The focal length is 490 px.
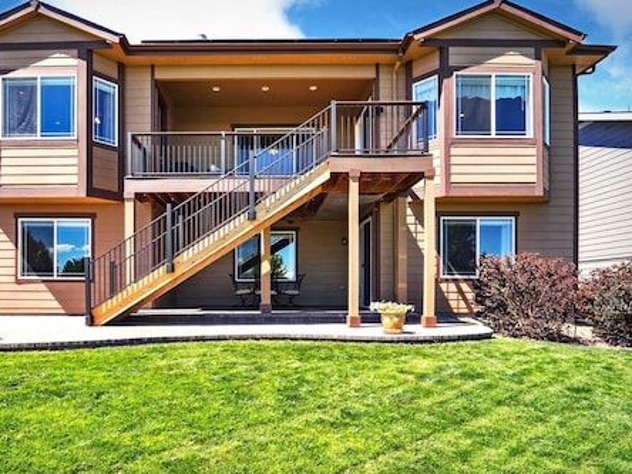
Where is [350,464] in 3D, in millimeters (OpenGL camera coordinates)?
(291, -1991, -4377)

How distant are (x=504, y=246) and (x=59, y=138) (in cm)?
1094

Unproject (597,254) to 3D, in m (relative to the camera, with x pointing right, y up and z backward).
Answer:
(8.88, -0.54, -16.83)

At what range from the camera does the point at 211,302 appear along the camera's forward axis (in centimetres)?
1359

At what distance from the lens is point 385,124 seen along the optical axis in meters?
12.5

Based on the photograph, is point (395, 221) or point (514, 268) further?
point (395, 221)

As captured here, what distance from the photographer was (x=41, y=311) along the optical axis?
11.3 m

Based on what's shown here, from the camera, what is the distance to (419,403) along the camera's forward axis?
5.72 meters

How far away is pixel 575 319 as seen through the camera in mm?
10982

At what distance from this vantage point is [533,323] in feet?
31.6

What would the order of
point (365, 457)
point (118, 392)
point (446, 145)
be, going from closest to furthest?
1. point (365, 457)
2. point (118, 392)
3. point (446, 145)

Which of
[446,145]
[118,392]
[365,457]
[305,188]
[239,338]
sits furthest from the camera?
[446,145]

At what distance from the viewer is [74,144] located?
35.5ft

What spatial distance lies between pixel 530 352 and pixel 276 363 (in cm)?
408

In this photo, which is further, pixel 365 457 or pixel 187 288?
pixel 187 288

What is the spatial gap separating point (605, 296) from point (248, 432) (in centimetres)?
764

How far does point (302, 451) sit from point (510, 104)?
1000cm

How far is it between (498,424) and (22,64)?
11786 mm

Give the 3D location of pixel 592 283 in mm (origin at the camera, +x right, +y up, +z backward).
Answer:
(5132, -878, -9874)

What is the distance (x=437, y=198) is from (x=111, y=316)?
25.3ft

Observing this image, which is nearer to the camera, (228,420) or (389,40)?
(228,420)

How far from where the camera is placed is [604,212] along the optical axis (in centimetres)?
1641

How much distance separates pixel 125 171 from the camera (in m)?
11.8
